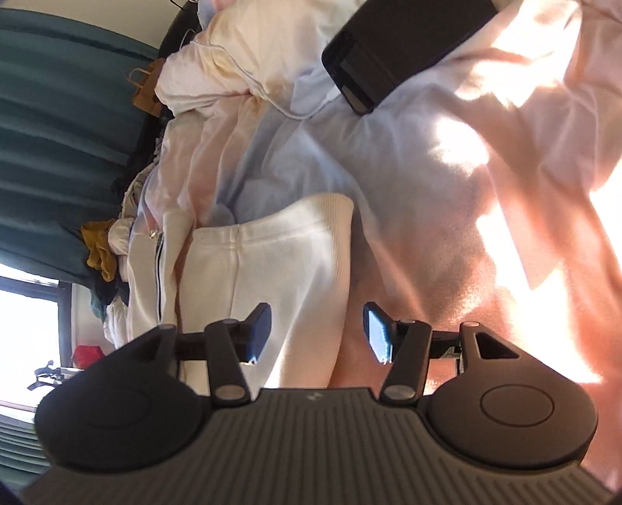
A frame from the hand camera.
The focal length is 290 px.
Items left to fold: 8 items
What depth would a depth sensor at the camera report for the point at x=444, y=134 (mm)?
Answer:
About 144 mm.
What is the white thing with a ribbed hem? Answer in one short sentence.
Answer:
It is a white piece of clothing.
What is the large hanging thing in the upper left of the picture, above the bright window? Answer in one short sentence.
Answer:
It is a dark blue-green curtain.
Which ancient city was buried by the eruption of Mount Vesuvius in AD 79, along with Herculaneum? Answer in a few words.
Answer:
Pompeii
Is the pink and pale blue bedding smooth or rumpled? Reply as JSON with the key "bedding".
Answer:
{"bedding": "rumpled"}
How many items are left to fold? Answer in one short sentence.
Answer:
There are 8 items left to fold.
Which sits in front relative to the camera, the point at x=376, y=81 or the black tablet at x=408, y=42?
Answer:
The black tablet at x=408, y=42.
